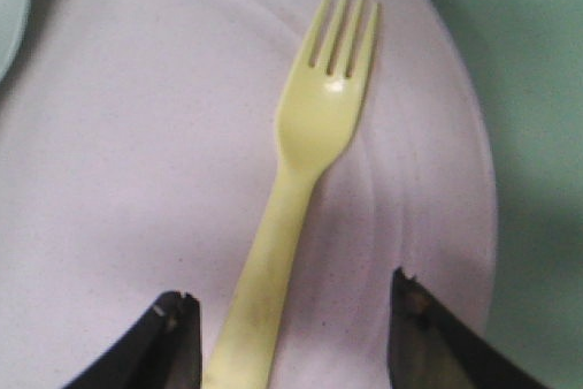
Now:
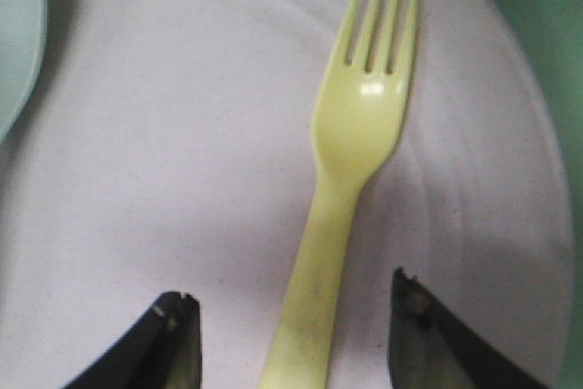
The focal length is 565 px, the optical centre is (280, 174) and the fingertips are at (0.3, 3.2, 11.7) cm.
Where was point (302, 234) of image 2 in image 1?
[260, 218]
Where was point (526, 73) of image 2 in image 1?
[465, 82]
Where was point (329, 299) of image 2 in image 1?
[281, 281]
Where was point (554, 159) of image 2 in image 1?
[486, 161]
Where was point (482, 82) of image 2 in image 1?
[428, 90]
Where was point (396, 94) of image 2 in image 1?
[352, 96]
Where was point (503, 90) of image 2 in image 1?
[445, 98]
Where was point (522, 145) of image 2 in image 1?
[459, 148]
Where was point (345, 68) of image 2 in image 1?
[309, 70]
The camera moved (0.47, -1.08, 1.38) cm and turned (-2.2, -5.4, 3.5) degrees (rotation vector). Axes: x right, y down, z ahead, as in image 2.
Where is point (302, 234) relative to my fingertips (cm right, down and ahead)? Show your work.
Match in image 1: (260, 218)
Lens distortion: small
Corrected for the turn = (260, 218) rotated by (2.2, 5.4, -3.5) degrees = (315, 196)
Shift in y = 196 − 234 = -38 px
Pixels from centre = 196 − 174 = 22 px
Depth = (focal length × move down − pixels from centre × move ahead) / shift = (565 × (-1.08) − 22 × 1.38) / (-38) = (-610.2 − 30.36) / (-38) = -640.56 / (-38) = 16.9 cm
Right of the camera = (x − centre x) × depth / focal length = (302 − 280) × 16.9 / 565 = 0.7 cm
Down from the camera = (y − centre y) × depth / focal length = (234 − 174) × 16.9 / 565 = 1.8 cm
From the fingertips = (right, down, depth) − fingertips = (0.7, 1.8, 16.9) − (0.3, 3.2, 11.7) = (0.4, -1.4, 5.2) cm
Would closing now pinch that exact spot? no
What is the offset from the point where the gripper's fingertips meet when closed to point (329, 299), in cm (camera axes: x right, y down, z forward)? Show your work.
Match in image 1: (281, 281)
Lens distortion: small
Corrected for the turn = (281, 281) rotated by (2.2, 5.4, -3.5) degrees = (340, 257)
Shift in y = 257 − 299 = -42 px
Pixels from centre = 257 − 174 = 83 px
Depth = (focal length × move down − pixels from centre × move ahead) / shift = (565 × (-1.08) − 83 × 1.38) / (-42) = (-610.2 − 114.54) / (-42) = -724.74 / (-42) = 17.3 cm
Right of the camera = (x − centre x) × depth / focal length = (329 − 280) × 17.3 / 565 = 1.5 cm
Down from the camera = (y − centre y) × depth / focal length = (299 − 174) × 17.3 / 565 = 3.8 cm
From the fingertips = (right, down, depth) − fingertips = (1.5, 3.8, 17.3) − (0.3, 3.2, 11.7) = (1.2, 0.6, 5.6) cm
Would closing now pinch that exact spot? no
